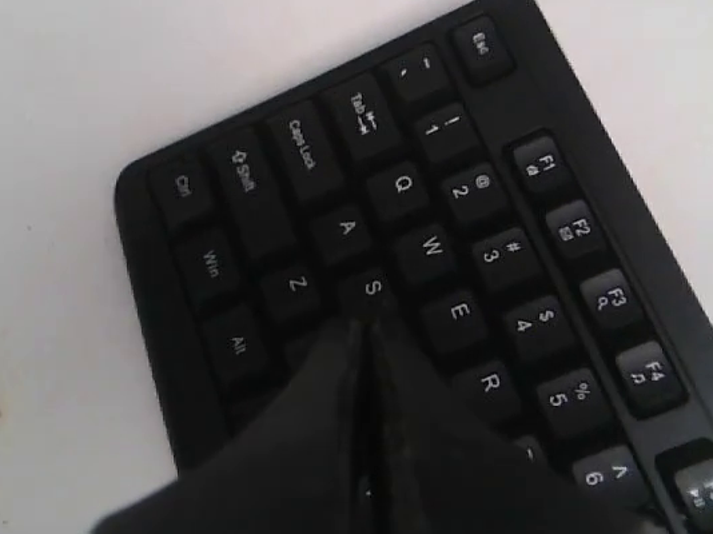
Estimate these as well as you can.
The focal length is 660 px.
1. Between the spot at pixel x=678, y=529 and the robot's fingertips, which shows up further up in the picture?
the robot's fingertips
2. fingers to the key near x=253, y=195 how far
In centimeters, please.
8.4 centimeters
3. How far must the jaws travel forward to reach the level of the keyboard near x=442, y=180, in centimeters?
7.0 centimeters
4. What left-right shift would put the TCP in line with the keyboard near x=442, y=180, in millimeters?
right 23 millimeters
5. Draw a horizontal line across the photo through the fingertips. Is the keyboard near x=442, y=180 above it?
yes
